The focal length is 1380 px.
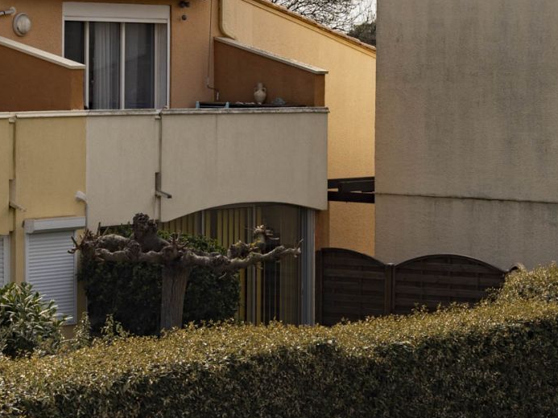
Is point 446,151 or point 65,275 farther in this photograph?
point 446,151

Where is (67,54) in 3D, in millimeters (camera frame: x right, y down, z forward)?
(-3387, -2478, 22299)

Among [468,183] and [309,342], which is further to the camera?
[468,183]

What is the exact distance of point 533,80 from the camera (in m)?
21.8

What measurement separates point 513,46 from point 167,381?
518 inches

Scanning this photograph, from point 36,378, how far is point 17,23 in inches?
491

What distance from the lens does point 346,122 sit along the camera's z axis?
26718 millimetres

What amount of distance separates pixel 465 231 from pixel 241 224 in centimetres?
383

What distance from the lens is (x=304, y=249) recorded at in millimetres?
22346

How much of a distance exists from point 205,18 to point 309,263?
4.85 m

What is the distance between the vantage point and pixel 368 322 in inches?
508

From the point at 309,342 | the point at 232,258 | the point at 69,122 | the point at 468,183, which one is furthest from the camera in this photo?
the point at 468,183

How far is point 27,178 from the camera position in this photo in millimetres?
17991

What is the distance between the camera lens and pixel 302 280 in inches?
876

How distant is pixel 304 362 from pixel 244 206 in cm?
1036

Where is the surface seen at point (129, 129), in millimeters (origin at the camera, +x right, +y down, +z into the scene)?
(-2069, -1095, 19220)

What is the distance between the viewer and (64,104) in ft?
63.4

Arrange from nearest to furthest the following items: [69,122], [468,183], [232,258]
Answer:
1. [232,258]
2. [69,122]
3. [468,183]

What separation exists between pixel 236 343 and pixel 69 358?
147 centimetres

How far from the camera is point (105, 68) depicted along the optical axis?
22721 millimetres

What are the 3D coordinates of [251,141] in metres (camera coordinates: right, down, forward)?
(-0.41, -1.03, 20.97)

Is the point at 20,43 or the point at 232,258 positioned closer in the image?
the point at 232,258

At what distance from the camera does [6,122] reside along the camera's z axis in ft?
57.8
